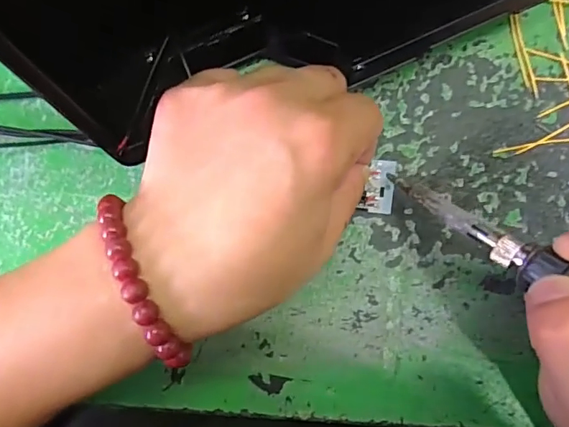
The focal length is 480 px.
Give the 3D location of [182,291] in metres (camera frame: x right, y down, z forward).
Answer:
(-0.033, 0.025, 0.153)

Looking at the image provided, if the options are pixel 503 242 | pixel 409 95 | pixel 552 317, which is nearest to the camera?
pixel 552 317

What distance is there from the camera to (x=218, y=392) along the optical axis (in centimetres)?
23.5

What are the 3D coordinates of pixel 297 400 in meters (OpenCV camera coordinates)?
(0.006, 0.091, 0.234)

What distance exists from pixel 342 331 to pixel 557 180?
125 mm

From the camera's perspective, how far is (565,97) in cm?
22.6

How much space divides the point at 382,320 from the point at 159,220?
0.12 m

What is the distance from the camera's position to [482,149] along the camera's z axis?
8.97 inches

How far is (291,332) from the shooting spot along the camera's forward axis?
23.1 cm

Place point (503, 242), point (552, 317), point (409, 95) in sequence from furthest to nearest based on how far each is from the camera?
1. point (409, 95)
2. point (503, 242)
3. point (552, 317)

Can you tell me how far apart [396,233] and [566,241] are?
7.6 centimetres

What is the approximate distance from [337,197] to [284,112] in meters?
0.05

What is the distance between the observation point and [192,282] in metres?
0.15

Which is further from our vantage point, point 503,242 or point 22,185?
point 22,185

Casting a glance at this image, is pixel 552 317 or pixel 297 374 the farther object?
pixel 297 374

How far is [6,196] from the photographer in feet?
0.74

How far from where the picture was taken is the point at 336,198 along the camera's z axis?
186 mm

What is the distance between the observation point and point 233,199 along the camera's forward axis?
0.15 meters

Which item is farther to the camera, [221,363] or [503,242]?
[221,363]

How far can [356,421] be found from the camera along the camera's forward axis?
0.771 feet

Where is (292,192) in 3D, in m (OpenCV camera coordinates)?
(0.002, -0.007, 0.152)

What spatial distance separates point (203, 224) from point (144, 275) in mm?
25

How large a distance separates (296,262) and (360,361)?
9.5 centimetres
